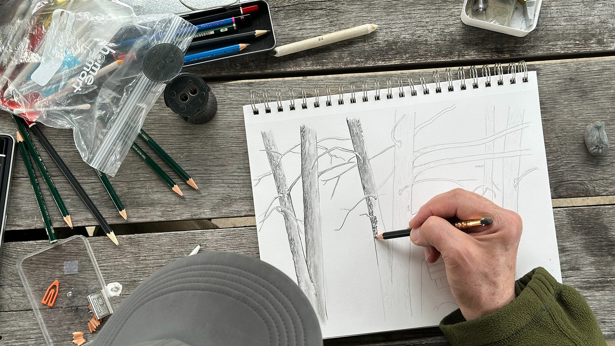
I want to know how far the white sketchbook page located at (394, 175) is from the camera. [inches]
Roughly 18.6 inches
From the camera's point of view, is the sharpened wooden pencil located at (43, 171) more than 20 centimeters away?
Yes
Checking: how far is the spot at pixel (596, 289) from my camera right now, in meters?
Roughly 0.462 meters
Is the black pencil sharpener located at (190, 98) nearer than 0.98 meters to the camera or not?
Yes
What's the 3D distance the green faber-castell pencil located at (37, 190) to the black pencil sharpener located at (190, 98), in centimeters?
Roughly 20.2 centimeters
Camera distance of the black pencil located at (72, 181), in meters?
Roughly 0.480 meters
